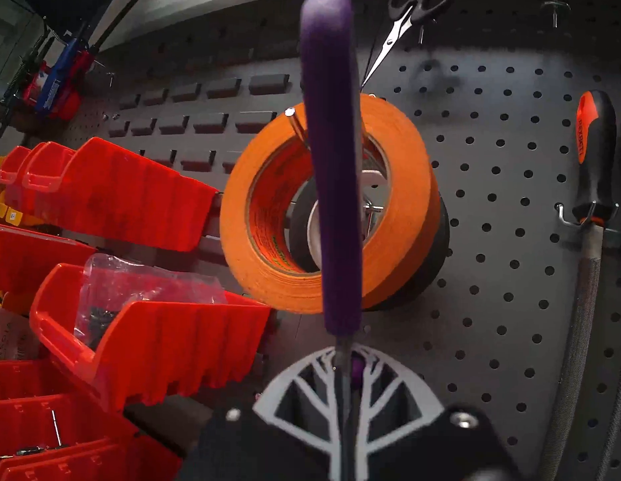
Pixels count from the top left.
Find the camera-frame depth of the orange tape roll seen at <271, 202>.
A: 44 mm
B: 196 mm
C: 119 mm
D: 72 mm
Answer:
B: 196 mm
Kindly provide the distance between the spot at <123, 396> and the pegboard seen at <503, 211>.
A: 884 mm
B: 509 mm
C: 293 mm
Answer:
C: 293 mm
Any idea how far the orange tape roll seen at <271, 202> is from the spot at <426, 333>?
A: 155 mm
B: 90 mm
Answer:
A: 155 mm
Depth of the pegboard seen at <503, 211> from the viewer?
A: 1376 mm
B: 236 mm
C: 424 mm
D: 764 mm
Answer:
B: 236 mm
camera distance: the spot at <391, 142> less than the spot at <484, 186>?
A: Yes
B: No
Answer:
A: Yes
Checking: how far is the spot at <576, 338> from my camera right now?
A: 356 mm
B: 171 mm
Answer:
B: 171 mm
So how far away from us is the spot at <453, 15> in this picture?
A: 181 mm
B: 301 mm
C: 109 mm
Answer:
B: 301 mm
